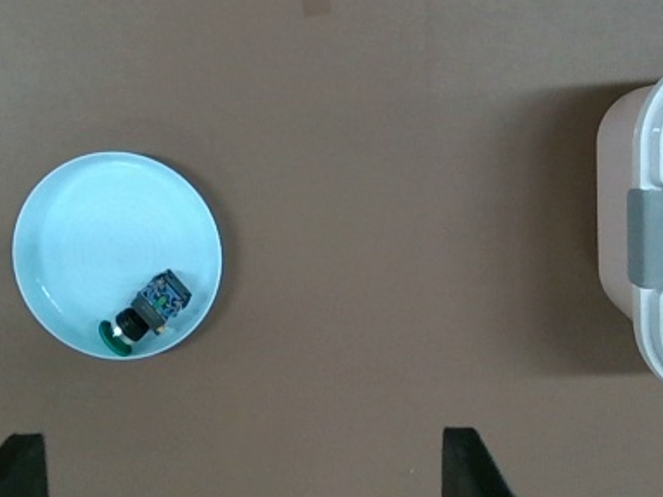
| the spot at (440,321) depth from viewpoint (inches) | 24.1 |
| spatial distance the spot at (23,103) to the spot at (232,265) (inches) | 9.2 |
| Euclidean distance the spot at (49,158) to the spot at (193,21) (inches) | 6.9 |
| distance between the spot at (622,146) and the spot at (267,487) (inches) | 16.9 |
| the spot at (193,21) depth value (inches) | 21.9 |
